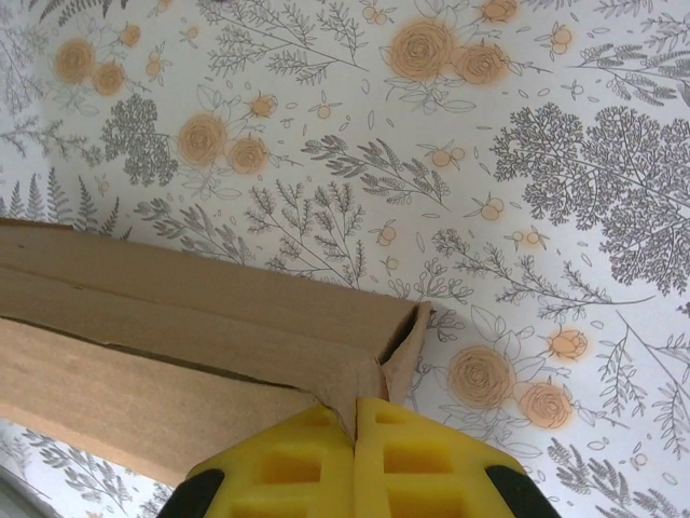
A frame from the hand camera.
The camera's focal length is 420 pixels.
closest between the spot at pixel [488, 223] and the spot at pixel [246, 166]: the spot at pixel [488, 223]
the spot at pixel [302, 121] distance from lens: 30.2 cm
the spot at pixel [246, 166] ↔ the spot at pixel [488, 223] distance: 17.6 cm
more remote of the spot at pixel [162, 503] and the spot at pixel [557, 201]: the spot at pixel [162, 503]
